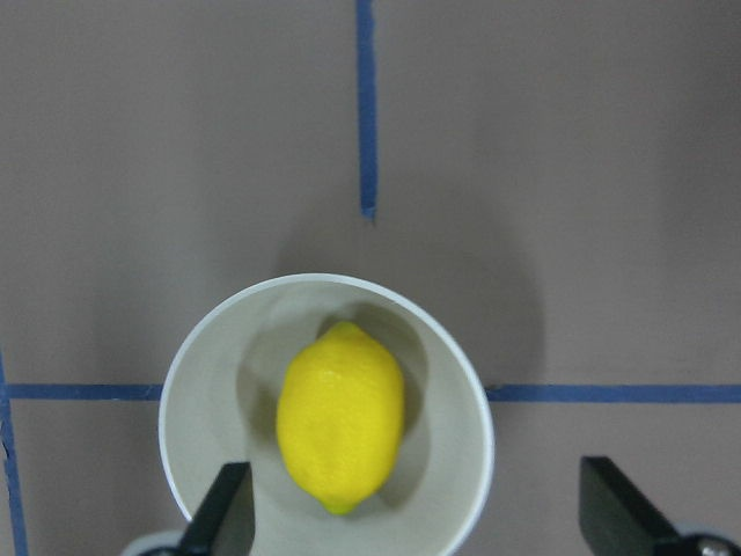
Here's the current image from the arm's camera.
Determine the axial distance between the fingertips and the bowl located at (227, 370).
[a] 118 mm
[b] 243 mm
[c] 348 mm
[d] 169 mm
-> [a]
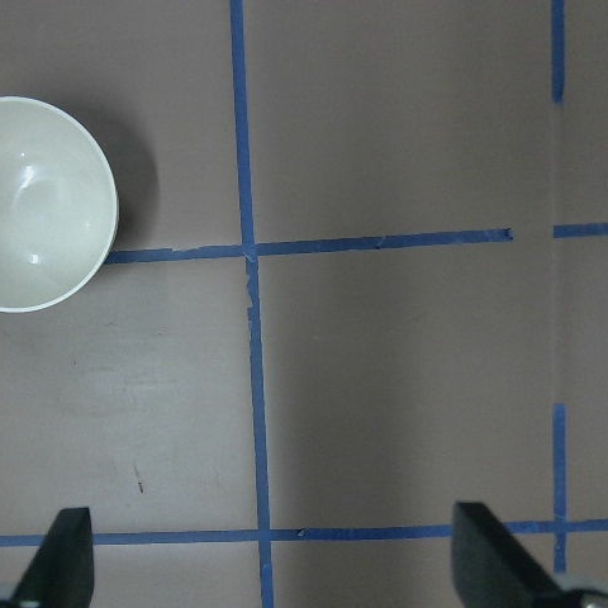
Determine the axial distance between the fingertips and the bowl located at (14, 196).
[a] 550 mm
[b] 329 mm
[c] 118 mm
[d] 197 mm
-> [b]
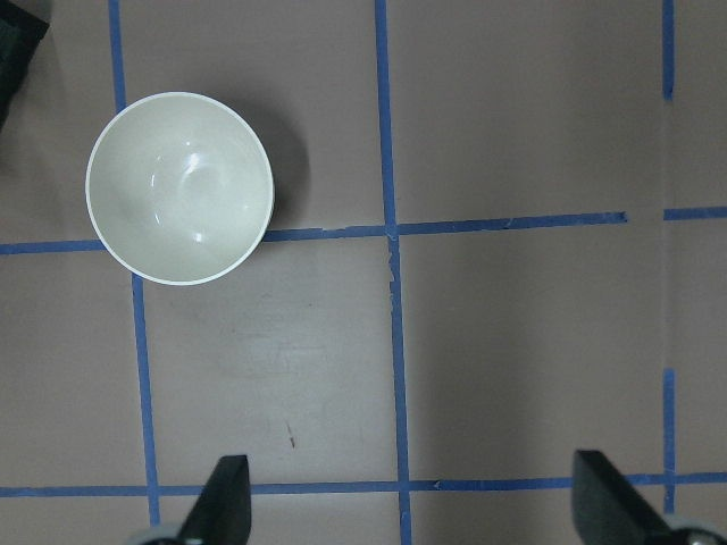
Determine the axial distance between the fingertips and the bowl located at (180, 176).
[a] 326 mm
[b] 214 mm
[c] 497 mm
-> [a]
